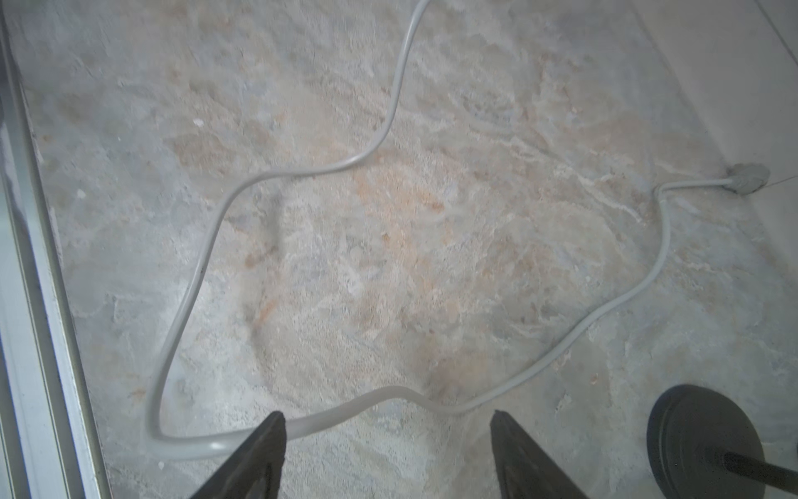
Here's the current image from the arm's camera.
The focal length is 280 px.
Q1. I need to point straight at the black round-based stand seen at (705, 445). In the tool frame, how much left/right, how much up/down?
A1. The gripper should go 289 millimeters to the right and 165 millimeters down.

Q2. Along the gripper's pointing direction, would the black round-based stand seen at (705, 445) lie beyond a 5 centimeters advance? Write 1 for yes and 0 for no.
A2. 1

